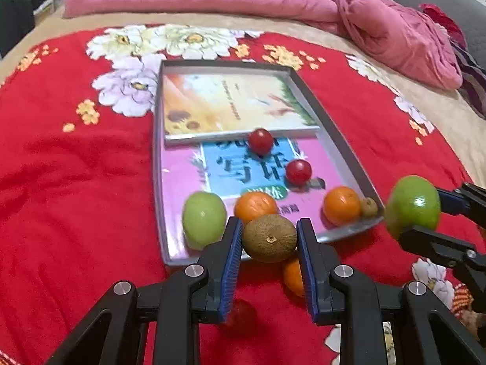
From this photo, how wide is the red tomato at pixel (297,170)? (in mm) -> About 29 millimetres, judging by the image.
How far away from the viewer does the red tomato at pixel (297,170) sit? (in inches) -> Around 10 inches.
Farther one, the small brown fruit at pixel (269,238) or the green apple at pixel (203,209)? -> That would be the green apple.
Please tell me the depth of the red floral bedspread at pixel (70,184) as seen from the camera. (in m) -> 0.19 metres.
